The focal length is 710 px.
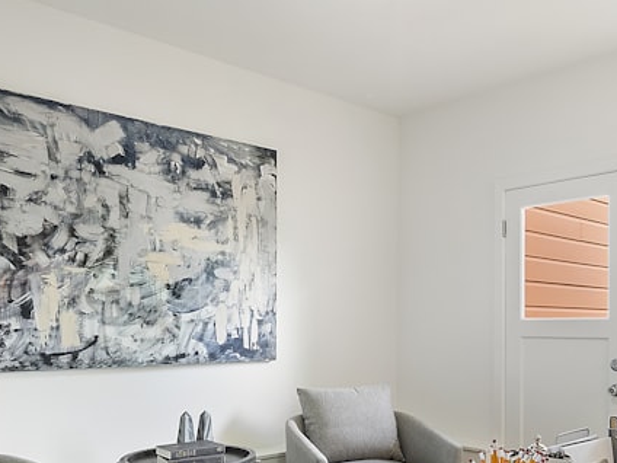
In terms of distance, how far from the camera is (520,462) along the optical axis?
1403mm

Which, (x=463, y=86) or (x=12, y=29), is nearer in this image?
(x=12, y=29)

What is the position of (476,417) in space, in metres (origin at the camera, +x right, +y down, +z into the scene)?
(0.97, 1.07, 3.91)

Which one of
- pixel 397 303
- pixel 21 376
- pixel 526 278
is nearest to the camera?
pixel 21 376

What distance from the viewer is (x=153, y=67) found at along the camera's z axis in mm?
3651

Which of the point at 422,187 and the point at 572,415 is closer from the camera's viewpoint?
the point at 572,415

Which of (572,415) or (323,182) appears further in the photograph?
(323,182)

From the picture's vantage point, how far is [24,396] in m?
3.11

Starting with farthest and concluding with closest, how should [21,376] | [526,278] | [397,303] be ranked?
[397,303] → [526,278] → [21,376]

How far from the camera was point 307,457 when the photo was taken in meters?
3.19

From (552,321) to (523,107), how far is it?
117 cm

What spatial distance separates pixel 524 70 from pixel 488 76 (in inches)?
7.9

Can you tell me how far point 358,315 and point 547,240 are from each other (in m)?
1.22

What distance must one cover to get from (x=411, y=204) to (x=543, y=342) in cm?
129

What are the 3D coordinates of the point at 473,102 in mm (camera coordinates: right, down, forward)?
(964, -730, 4145)

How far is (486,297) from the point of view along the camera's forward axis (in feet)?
12.9

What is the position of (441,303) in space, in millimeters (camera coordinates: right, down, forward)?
(806, 435, 4195)

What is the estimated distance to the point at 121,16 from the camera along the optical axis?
343cm

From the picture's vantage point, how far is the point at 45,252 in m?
3.20

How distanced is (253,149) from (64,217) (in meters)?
1.07

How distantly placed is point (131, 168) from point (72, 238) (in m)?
0.43

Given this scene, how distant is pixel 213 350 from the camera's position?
3628 mm

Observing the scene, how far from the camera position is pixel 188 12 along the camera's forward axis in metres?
3.34
